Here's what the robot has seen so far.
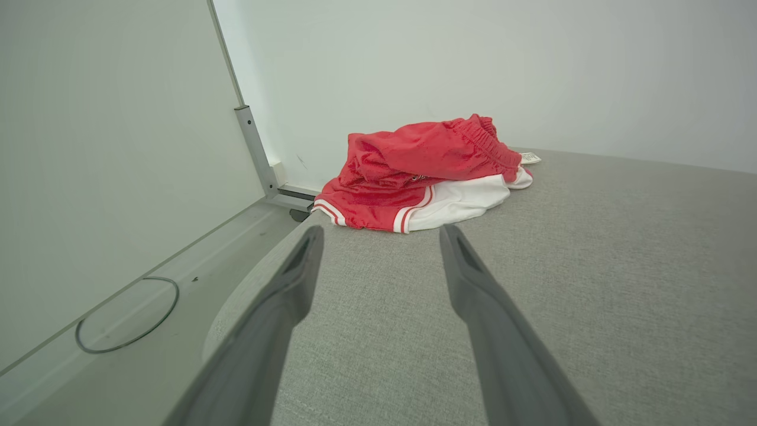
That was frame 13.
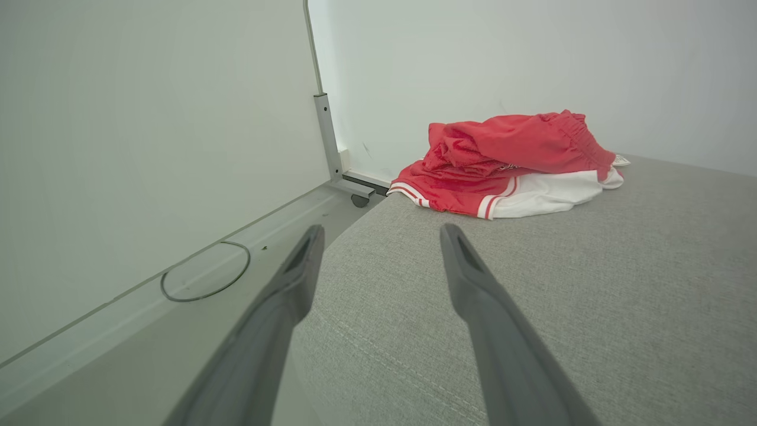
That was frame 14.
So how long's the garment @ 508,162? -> Maybe 28.4 centimeters.
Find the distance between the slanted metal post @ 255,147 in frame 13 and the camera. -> Looks like 90.1 centimeters.
